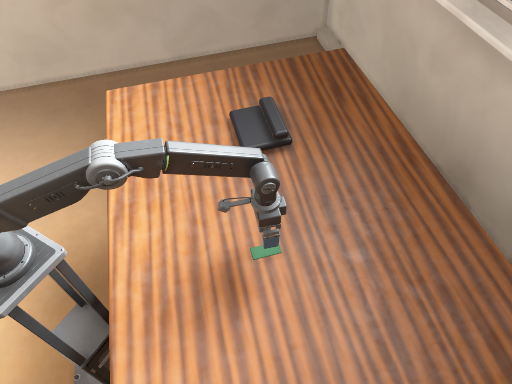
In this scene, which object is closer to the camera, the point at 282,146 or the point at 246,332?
the point at 246,332

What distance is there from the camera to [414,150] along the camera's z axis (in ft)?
4.19

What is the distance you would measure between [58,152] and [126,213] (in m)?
1.57

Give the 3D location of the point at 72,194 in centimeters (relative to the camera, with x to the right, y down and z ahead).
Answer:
(-35.9, 0.5, 75.3)

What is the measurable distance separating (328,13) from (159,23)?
1.32 m

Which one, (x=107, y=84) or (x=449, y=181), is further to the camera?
(x=107, y=84)

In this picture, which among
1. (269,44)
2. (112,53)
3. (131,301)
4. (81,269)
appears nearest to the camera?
(131,301)

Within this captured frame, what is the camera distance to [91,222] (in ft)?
6.83

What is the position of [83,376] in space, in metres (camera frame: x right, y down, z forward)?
(-0.692, 0.741, 1.543)

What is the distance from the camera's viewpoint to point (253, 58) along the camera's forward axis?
3.03m

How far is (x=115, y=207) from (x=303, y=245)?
580 millimetres

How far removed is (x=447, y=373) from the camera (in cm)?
84.5

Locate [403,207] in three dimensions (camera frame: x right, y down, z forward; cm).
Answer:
(43.4, 4.6, 113.2)

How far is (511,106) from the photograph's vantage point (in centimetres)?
154.5

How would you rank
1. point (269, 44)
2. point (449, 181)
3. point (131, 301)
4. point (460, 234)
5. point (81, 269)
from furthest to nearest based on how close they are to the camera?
point (269, 44) → point (449, 181) → point (81, 269) → point (460, 234) → point (131, 301)

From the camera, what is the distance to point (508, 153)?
63.47 inches

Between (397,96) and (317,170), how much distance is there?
1.39 m

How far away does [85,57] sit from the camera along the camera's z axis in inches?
112.32

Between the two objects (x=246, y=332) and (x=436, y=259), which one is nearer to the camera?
(x=246, y=332)

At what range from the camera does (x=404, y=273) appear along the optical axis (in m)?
1.00

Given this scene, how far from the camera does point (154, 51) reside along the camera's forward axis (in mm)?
2953

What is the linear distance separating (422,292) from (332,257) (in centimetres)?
23.6

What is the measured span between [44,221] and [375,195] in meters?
1.79
